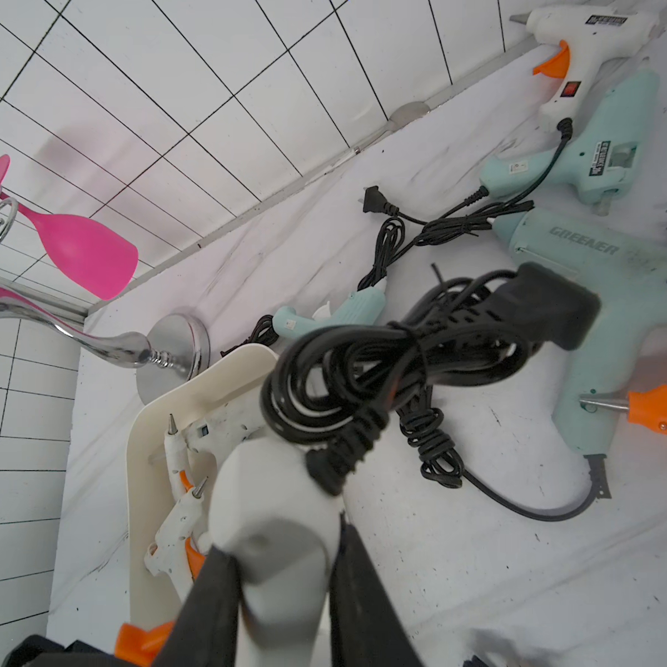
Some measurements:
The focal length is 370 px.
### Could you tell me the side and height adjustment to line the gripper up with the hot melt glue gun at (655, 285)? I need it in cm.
24.7 cm to the right, then 0.2 cm up

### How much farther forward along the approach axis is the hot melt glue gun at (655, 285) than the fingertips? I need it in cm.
17.9 cm

